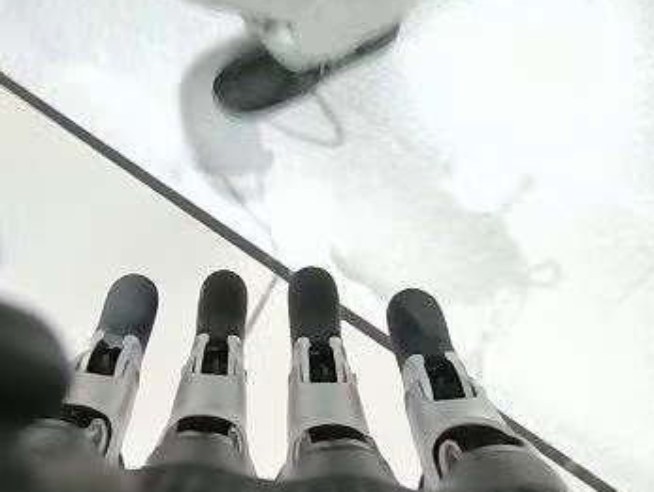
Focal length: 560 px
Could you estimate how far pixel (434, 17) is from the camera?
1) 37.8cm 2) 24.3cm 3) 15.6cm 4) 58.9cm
4
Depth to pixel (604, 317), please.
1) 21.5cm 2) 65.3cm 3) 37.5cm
2
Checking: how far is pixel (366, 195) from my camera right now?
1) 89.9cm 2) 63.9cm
2
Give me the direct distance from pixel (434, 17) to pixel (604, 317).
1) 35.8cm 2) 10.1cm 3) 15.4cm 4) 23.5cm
1
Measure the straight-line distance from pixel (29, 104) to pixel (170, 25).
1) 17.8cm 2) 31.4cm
1
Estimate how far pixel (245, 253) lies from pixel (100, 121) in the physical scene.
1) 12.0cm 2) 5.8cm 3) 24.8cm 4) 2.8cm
3
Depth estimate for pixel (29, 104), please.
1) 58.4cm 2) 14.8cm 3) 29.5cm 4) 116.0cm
1
